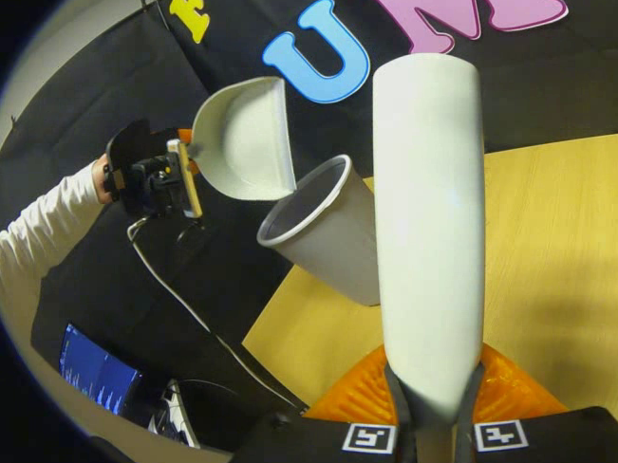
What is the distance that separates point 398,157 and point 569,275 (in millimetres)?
347

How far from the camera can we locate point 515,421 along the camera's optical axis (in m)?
0.046

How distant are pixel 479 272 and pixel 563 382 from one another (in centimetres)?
27.4

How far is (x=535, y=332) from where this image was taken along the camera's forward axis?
24.0 centimetres

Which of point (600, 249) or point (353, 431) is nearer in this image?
point (353, 431)

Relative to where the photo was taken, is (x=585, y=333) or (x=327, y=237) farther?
(x=327, y=237)

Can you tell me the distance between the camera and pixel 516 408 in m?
0.057

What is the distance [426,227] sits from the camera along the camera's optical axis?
0.082 meters

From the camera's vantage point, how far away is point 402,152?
0.276 ft

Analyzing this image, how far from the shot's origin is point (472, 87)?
77 millimetres

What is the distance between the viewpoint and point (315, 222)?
36.7 cm

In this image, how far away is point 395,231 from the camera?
0.089 metres

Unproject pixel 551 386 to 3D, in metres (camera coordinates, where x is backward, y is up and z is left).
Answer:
(-0.178, -0.201, -0.234)

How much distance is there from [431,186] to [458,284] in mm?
37

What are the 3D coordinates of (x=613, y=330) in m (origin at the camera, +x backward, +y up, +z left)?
(-0.153, -0.131, -0.308)

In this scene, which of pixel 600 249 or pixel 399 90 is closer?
pixel 399 90

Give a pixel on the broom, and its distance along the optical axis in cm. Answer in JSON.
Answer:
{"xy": [428, 231], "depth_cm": 8.2}

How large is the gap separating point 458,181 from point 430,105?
0.099 ft
